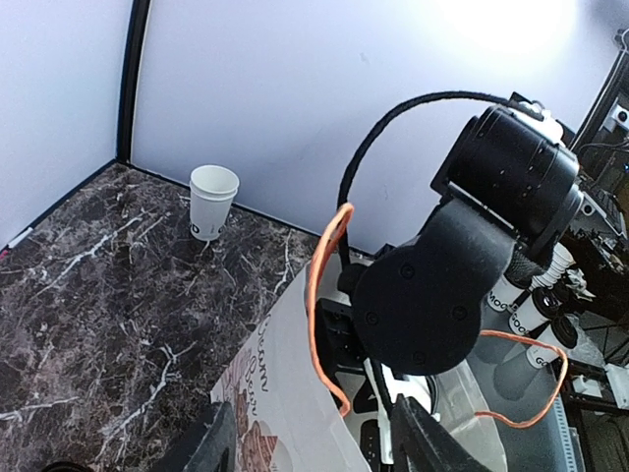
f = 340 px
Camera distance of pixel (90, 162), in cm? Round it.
About 67 cm
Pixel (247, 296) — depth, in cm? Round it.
About 57 cm
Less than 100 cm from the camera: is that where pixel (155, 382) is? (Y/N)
Y
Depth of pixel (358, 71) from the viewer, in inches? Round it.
About 24 in
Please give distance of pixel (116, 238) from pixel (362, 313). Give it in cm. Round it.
About 56 cm
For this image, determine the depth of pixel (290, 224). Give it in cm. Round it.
About 82 cm
